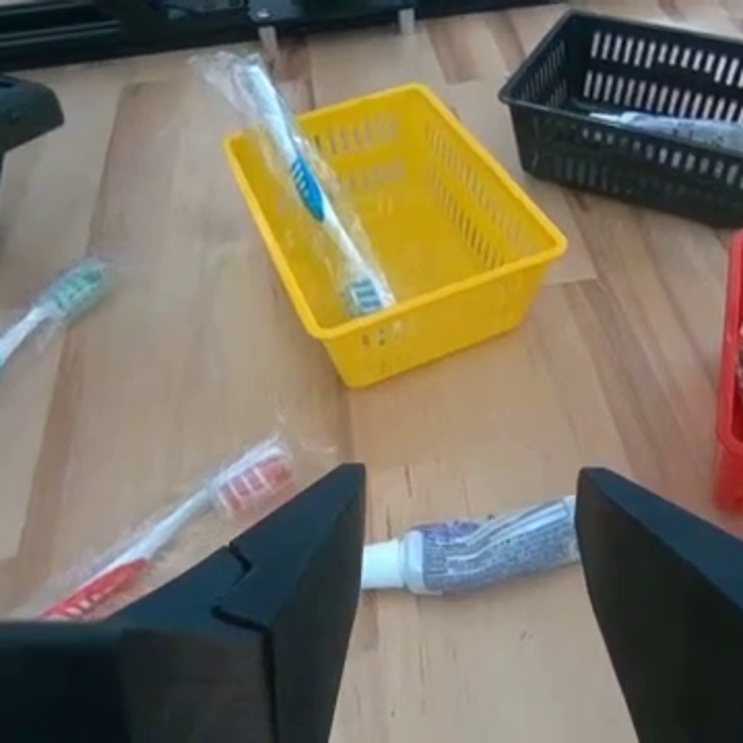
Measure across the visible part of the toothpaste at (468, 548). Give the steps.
Real size ≈ 2.3 cm
Opposite edges: (463, 521), (476, 586)
Size in pixels = sqrt((476 - 463)^2 + (586 - 521)^2) = 66 px
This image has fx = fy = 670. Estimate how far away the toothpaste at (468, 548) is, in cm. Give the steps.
Depth = focal length * real size / size in pixels = 670 * 2.3 / 66 = 23.3 cm
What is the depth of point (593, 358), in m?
0.314
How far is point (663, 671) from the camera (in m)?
0.078
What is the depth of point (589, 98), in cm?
43.4
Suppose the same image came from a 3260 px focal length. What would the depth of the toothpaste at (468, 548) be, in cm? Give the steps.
Depth = focal length * real size / size in pixels = 3260 * 2.3 / 66 = 113.6 cm
